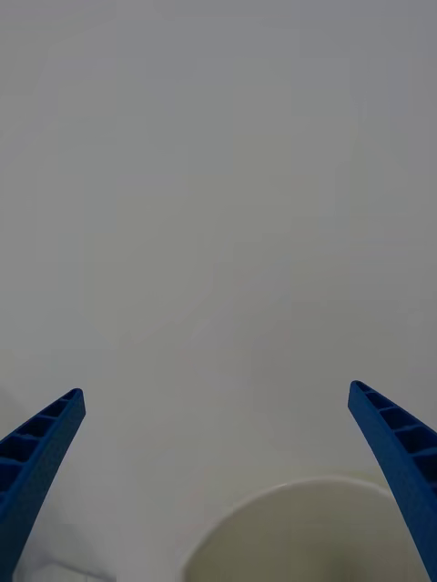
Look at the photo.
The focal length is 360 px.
Prompt: Please tell me the depth of the surface at x=419, y=369 as seen from the camera. In centimeters, please. Use a full sentence.
Response: The surface at x=419, y=369 appears at a camera distance of 27.5 centimeters.

Prompt: How far does the camera sit from the surface at x=273, y=496 in centimeters? Use a full sentence.
Response: The camera is separated from the surface at x=273, y=496 by 34.0 centimeters.

Prompt: Which is the closer of the two, the surface at x=416, y=340 or the surface at x=299, y=317? Use a full sentence.
Response: Of the surface at x=416, y=340 and the surface at x=299, y=317, the shallower in depth is the surface at x=416, y=340.

Prompt: How far would I have to move to get from the surface at x=416, y=340 to the surface at x=299, y=317 in a straight line in centimeters? Use a full sentence.
Response: Measured point to point, the surface at x=416, y=340 and the surface at x=299, y=317 are 9.1 centimeters apart.

